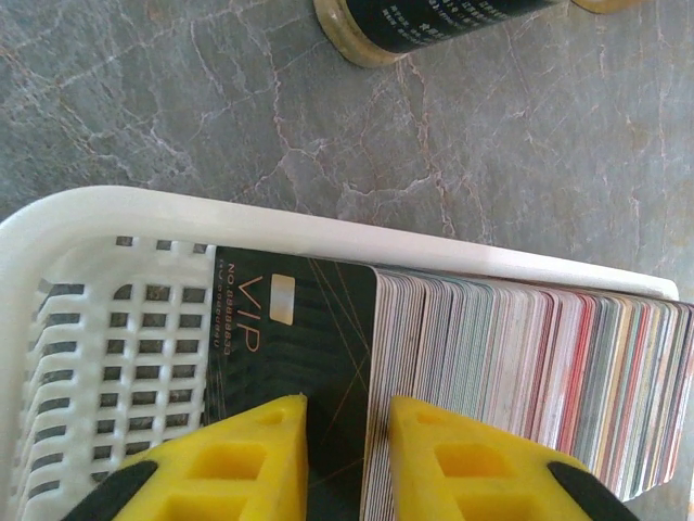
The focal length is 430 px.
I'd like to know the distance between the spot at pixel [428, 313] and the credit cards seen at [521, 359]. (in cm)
4.1 cm.
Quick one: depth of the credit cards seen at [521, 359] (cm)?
11.7 cm.
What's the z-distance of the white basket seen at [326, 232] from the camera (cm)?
9.5 cm.
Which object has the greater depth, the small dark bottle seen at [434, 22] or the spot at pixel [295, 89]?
The spot at pixel [295, 89].
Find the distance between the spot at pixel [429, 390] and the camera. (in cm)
9.8 cm.
